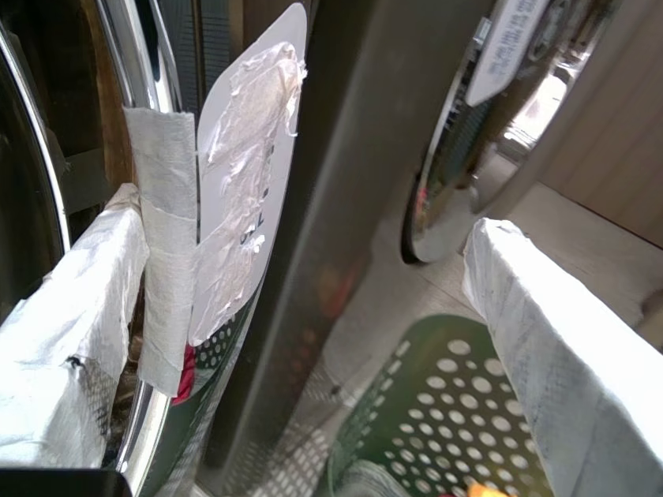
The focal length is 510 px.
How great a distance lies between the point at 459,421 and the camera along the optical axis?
54.2 centimetres

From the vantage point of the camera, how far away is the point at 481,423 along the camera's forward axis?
533 mm

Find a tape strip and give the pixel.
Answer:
[166, 252]

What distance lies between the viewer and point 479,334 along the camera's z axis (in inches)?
19.17

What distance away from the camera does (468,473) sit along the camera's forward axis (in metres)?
0.565

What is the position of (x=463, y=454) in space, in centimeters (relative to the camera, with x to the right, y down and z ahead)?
(13.7, 21.9, 55.7)

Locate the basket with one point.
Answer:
(440, 402)

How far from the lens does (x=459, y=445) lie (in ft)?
1.818

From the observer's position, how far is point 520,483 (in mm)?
546

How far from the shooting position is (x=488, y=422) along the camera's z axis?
52.9cm

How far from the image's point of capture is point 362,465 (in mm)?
604

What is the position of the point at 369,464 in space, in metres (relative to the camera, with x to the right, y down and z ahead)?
(0.042, 0.253, 0.604)
